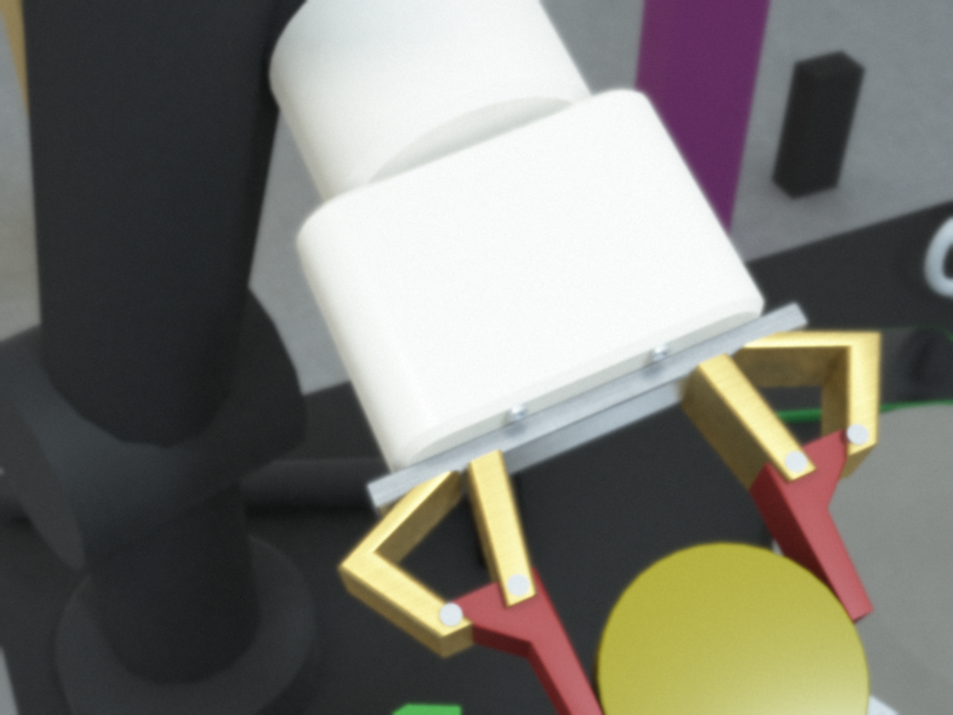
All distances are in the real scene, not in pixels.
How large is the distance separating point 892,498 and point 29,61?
0.527 meters

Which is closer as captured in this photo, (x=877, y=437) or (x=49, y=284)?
(x=877, y=437)

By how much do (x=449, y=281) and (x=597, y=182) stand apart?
0.135ft

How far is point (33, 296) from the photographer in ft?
6.396

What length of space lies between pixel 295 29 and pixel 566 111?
67 millimetres

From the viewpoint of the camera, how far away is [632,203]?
0.296m

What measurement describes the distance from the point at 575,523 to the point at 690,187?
1.401 feet

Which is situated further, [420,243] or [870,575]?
[870,575]

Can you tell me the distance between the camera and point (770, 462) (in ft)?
0.927

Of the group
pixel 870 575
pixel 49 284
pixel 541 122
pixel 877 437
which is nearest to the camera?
pixel 877 437

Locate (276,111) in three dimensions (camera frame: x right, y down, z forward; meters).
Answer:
(-0.054, -0.067, 0.361)

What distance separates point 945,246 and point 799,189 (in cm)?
138.7

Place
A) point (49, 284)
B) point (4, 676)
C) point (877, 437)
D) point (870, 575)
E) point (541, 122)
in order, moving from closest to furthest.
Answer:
point (877, 437)
point (541, 122)
point (49, 284)
point (870, 575)
point (4, 676)

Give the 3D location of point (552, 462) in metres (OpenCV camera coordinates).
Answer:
(0.042, 0.059, 0.742)

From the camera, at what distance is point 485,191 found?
0.297 metres

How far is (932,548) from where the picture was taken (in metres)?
0.694

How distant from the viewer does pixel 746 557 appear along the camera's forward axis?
0.902 feet

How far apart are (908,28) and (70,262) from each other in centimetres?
247.8

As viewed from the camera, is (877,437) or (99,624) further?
(99,624)

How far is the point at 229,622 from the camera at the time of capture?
22.86 inches

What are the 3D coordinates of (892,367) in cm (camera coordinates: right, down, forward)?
(24.9, 0.6, 79.2)

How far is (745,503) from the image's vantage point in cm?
72.1

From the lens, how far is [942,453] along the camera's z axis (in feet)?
2.411
